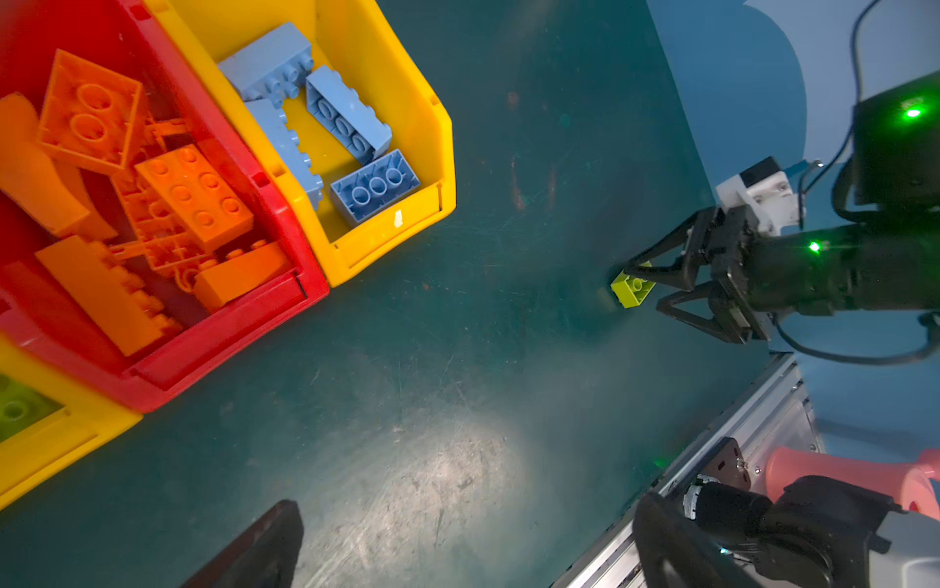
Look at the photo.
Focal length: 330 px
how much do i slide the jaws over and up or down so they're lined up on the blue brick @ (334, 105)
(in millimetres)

left 91, up 108

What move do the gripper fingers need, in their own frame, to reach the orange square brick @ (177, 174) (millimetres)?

left 158, up 71, forward 138

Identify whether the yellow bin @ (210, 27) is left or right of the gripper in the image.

left

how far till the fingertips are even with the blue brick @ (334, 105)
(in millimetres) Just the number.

215

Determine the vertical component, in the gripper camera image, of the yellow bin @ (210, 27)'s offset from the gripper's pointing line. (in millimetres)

up 144

